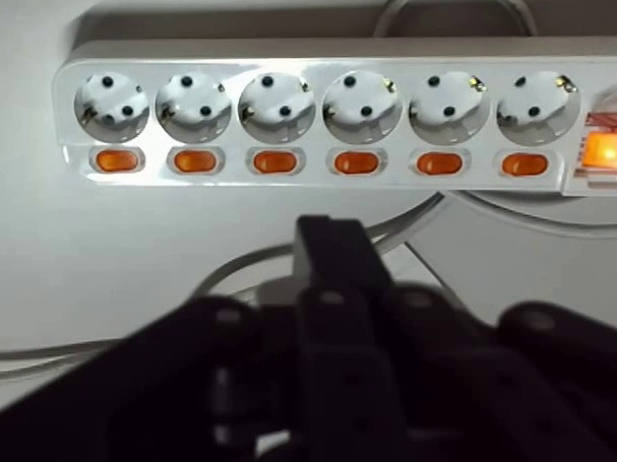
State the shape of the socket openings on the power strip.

The socket openings are round.

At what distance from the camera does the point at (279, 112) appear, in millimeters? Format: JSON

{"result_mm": 391}

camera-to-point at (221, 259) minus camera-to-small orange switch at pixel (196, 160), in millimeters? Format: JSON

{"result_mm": 79}

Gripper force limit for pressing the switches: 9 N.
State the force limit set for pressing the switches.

9 N

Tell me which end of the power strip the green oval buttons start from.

The oval buttons on the power strip are orange, not green.

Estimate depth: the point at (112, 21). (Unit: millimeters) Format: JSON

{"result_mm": 383}

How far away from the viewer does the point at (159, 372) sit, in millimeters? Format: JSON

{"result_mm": 105}

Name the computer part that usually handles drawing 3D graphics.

The graphics card (GPU)

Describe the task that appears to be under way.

The gripper seems to be reaching toward a power strip, perhaps to press one of its switches.

